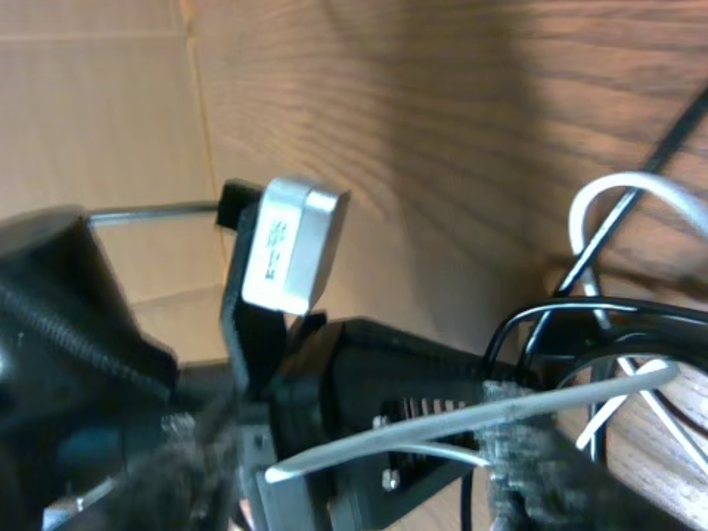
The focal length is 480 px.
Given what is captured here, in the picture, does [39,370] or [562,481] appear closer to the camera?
[562,481]

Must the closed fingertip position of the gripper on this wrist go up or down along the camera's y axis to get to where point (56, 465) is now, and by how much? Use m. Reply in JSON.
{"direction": "down", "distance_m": 0.042}

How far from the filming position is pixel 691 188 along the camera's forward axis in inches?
4.89

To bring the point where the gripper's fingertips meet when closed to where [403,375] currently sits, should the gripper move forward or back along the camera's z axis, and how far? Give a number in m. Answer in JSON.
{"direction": "forward", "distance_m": 0.070}

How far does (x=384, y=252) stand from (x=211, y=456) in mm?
218

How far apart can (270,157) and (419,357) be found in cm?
31.9

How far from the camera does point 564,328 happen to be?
0.531 ft

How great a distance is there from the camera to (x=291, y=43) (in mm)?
345

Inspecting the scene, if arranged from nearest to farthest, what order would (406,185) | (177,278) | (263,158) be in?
(406,185)
(263,158)
(177,278)

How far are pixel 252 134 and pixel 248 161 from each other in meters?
0.048

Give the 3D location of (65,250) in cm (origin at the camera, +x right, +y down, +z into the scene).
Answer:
(-9.7, -0.5, 15.9)

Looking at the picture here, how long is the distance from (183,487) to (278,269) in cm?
9.5

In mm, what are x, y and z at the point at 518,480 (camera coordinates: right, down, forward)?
(24, 32, 71)

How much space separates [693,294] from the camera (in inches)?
5.12

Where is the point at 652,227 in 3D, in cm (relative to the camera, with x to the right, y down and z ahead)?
(8.5, -1.1, 13.6)

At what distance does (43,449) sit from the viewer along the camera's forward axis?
179 mm

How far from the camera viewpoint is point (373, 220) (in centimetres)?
28.8

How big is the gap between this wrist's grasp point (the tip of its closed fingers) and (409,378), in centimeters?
7.1

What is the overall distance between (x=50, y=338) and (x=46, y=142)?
1.919 feet

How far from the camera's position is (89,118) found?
0.633 meters

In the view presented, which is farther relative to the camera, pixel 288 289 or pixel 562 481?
pixel 288 289

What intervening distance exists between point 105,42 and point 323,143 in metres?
0.461

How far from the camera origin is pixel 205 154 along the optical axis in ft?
2.344

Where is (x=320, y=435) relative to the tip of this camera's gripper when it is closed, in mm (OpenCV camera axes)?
(-9, 19, 55)

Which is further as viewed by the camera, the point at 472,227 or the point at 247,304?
the point at 472,227

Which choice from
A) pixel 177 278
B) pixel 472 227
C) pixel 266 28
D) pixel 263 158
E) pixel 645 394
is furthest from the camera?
pixel 177 278

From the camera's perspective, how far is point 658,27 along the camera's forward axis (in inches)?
4.83
